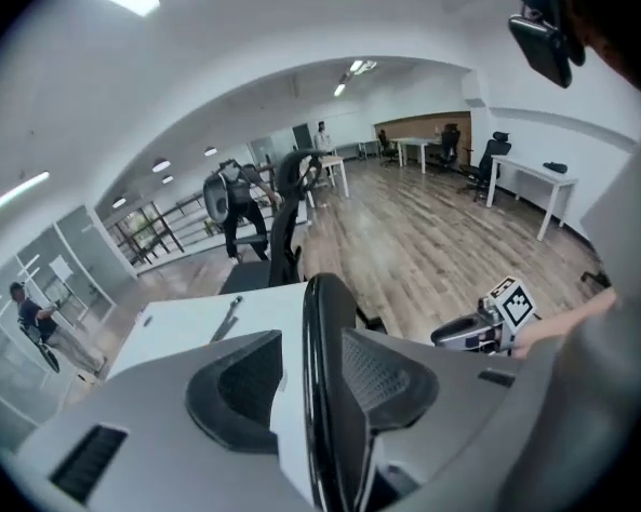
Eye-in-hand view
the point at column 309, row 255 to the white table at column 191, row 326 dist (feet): 5
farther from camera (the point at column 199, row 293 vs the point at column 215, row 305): point at column 199, row 293
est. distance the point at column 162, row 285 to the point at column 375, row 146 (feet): 25
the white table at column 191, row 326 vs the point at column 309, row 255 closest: white table at column 191, row 326
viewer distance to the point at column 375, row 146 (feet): 18
